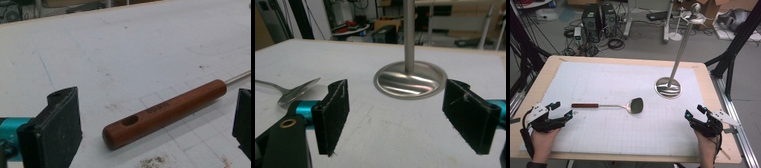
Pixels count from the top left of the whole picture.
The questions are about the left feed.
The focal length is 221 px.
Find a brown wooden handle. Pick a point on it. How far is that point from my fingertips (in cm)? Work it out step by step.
Where the fingertips would meet: at (155, 103), depth ~ 11.2 cm
Brown wooden handle: at (164, 112), depth ~ 17.9 cm
Forward = object depth - fingertip depth = 17.9 - 11.2 = 6.7 cm
Right of the fingertips ~ 1.4 cm
Down from the fingertips ~ 1.2 cm
Total distance = sqrt(forward**2 + right**2 + down**2) = sqrt(6.7**2 + 1.4**2 + 1.2**2) = 6.9 cm
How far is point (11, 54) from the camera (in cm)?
27.5
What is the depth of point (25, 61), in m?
0.26
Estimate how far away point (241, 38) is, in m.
0.34
